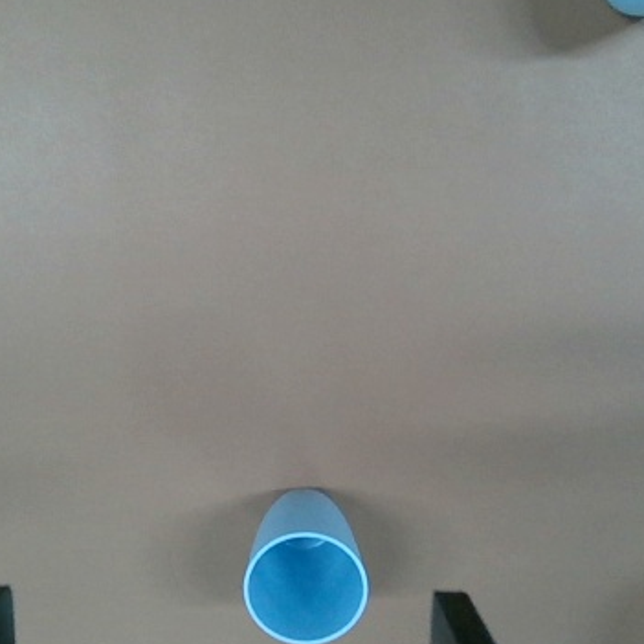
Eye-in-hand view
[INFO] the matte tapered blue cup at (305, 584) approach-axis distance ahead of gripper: 13.0 in.
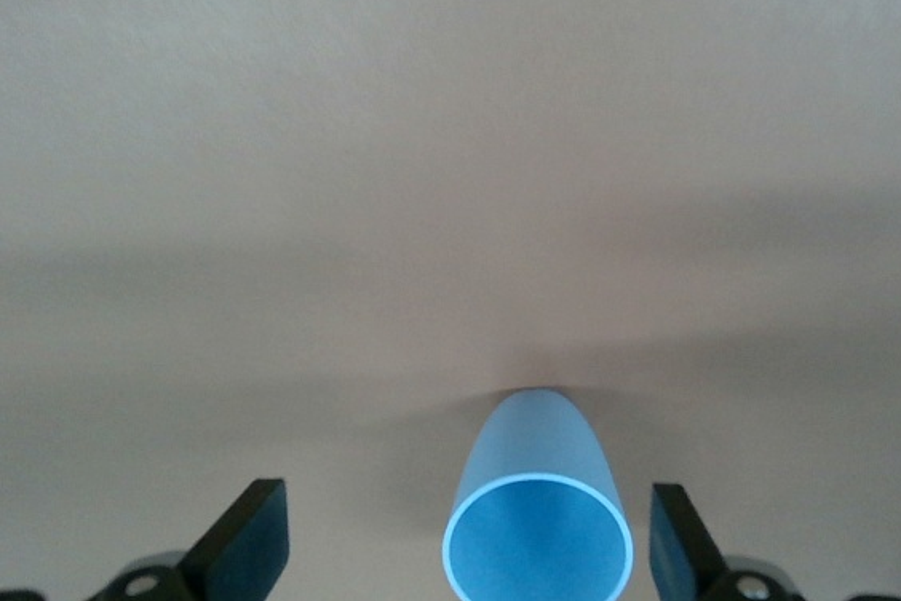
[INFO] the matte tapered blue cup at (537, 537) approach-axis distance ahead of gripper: 5.3 in.
